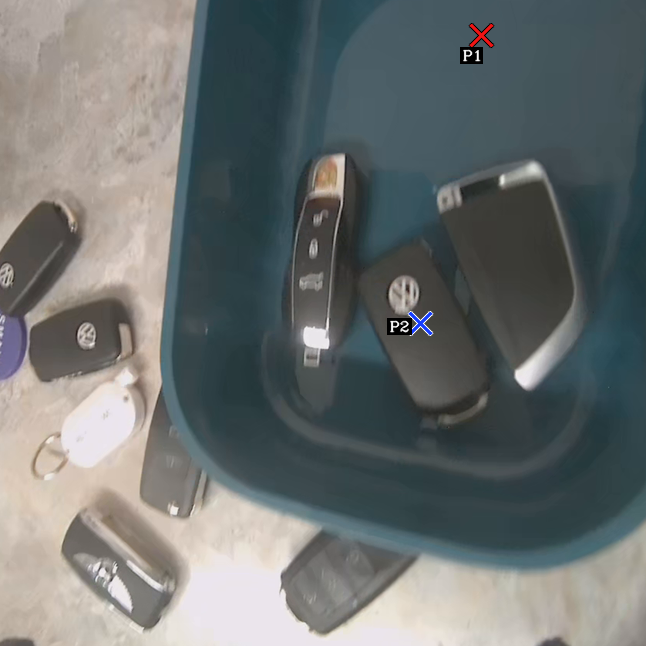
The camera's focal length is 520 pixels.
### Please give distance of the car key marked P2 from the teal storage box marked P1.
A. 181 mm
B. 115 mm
B. 115 mm

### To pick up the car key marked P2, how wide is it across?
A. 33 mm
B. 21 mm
A. 33 mm

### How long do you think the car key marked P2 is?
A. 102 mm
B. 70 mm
B. 70 mm

